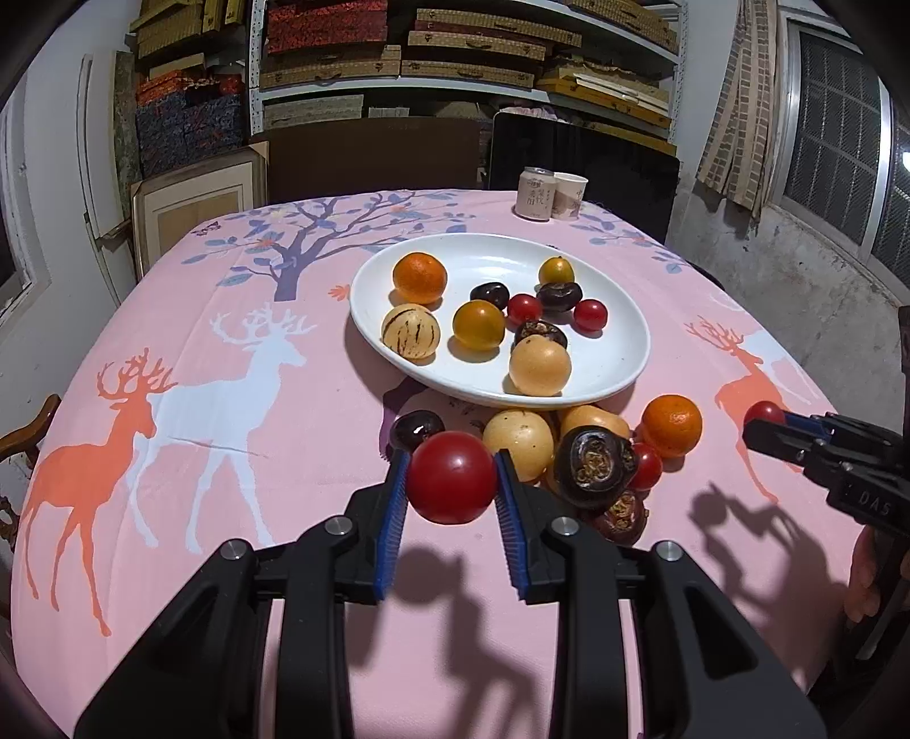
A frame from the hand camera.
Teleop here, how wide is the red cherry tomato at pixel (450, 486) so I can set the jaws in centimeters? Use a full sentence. The red cherry tomato at pixel (450, 486) measures 2.9 cm across.
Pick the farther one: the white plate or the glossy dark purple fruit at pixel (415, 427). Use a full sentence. Out of the white plate and the glossy dark purple fruit at pixel (415, 427), the one further from the camera is the white plate.
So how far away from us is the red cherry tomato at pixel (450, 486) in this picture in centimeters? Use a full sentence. The camera sees the red cherry tomato at pixel (450, 486) at a depth of 10.3 cm.
